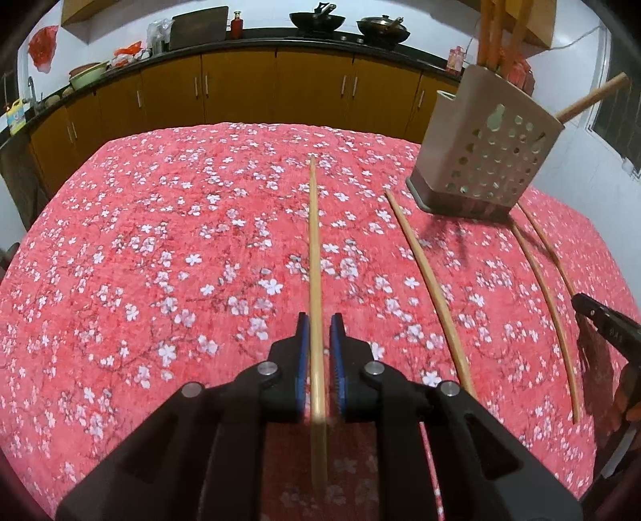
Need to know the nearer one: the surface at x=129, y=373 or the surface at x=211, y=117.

The surface at x=129, y=373

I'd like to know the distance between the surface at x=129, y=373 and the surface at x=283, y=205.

Approximately 16.2 centimeters

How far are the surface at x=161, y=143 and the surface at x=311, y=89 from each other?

Approximately 106.9 centimeters

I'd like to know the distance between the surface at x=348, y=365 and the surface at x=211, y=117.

Approximately 141.6 centimeters

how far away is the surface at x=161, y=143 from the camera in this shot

Approximately 25.1 centimeters

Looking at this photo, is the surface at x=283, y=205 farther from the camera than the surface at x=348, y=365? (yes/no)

Yes

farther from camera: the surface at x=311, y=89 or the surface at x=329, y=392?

The surface at x=311, y=89

